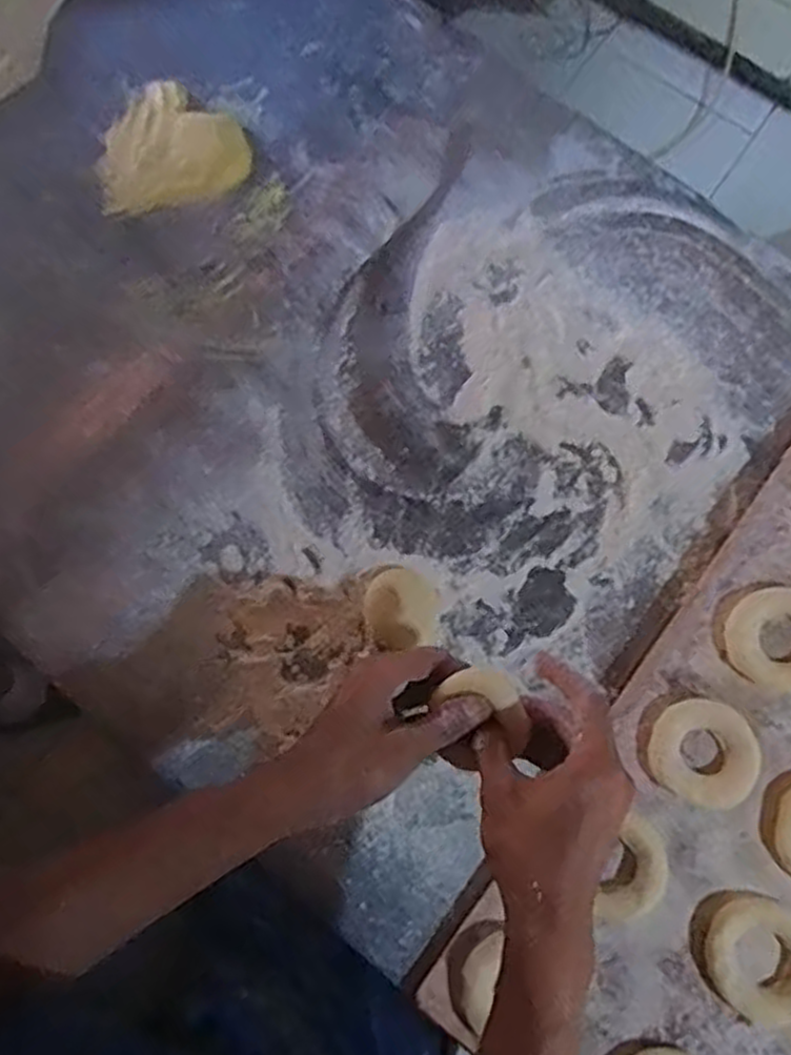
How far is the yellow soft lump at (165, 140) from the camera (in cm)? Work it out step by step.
Opposite edges: (96, 165), (253, 165)
Real size ≈ 12.9 cm
Apparent size = 253 - 96 = 157 px
Focal length ≈ 800 px
Depth = focal length × real size / apparent size = 800 × 12.9 / 157 = 65.7 cm
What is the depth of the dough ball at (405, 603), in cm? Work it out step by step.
Opposite edges: (398, 564), (398, 651)
Real size ≈ 6.3 cm
Apparent size = 651 - 564 = 87 px
Depth = focal length × real size / apparent size = 800 × 6.3 / 87 = 57.9 cm
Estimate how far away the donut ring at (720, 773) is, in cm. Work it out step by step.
Opposite edges: (642, 753), (761, 753)
Real size ≈ 8.2 cm
Apparent size = 761 - 642 = 119 px
Depth = focal length × real size / apparent size = 800 × 8.2 / 119 = 55.1 cm
